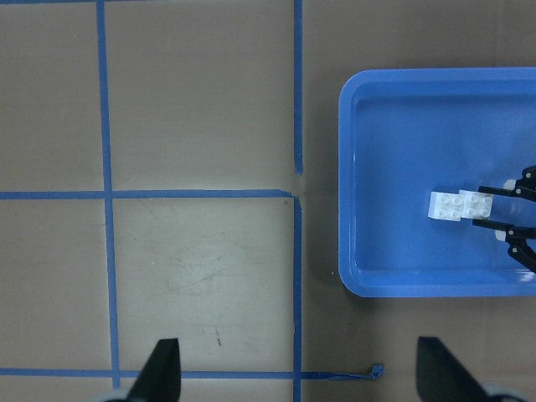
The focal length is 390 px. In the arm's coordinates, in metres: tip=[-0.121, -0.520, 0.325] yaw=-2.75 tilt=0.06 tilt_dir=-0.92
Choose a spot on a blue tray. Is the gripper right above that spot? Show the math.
Blue tray: at (421, 131)
Where the gripper would land: (286, 234)
Offset right in the picture ≈ 0.167 m
Offset up in the picture ≈ 0.125 m
Picture right, in the arm's axes = (cos(yaw), sin(yaw)) = (cos(-2.75), sin(-2.75)) = (-0.924, -0.382)
Picture up, in the arm's axes = (-sin(yaw), cos(yaw)) = (0.382, -0.924)
Move = offset right * picture right + offset up * picture up = 0.167 * (-0.924, -0.382) + 0.125 * (0.382, -0.924) = (-0.107, -0.179) m
New position = tip + move = (-0.121, -0.520) + (-0.107, -0.179) = (-0.228, -0.699) m
Length of the move = sqrt((-0.107)^2 + (-0.179)^2) = 0.209 m
Lined up (within 0.02 m)? 0.209 >= 0.02, so no
